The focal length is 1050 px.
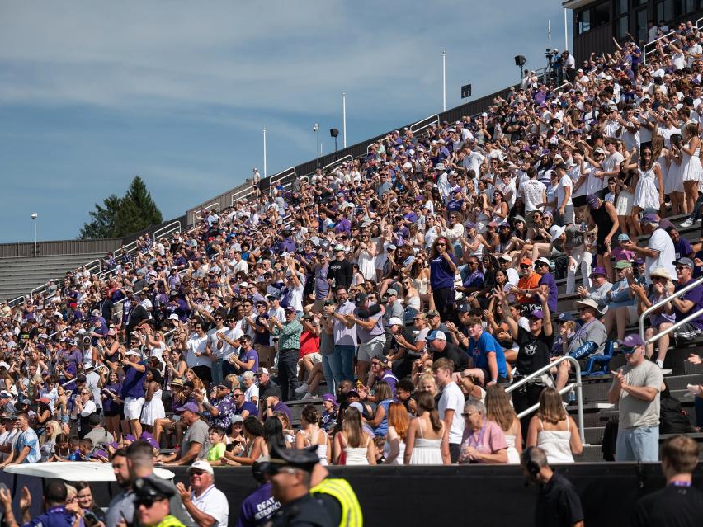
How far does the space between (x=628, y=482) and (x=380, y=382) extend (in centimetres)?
672

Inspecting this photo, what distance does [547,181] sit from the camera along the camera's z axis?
61.2ft

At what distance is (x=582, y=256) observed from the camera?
15310mm

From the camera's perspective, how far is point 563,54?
32.2 meters

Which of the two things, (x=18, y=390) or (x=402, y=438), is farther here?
(x=18, y=390)

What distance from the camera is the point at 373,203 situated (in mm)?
24205

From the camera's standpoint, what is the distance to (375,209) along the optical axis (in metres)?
24.0

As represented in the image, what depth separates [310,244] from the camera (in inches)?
892

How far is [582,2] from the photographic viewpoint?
36438 millimetres

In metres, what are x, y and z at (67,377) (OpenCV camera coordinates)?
(-6.46, 2.59, 23.74)

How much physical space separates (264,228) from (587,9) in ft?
50.6

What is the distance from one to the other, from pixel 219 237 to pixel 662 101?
49.0ft

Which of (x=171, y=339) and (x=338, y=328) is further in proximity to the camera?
(x=171, y=339)

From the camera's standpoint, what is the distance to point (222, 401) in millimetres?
15047

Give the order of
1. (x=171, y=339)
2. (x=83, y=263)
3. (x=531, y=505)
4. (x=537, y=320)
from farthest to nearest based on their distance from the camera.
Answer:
(x=83, y=263) → (x=171, y=339) → (x=537, y=320) → (x=531, y=505)

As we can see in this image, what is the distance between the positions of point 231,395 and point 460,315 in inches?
137

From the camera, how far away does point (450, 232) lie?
726 inches

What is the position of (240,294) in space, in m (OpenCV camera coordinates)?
(-2.32, 0.64, 21.85)

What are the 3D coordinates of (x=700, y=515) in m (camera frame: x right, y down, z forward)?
(1.80, 1.30, 5.40)

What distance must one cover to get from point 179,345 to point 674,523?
608 inches

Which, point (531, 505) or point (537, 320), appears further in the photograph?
point (537, 320)

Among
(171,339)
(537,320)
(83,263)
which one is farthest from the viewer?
(83,263)

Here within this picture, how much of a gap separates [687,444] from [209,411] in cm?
1061
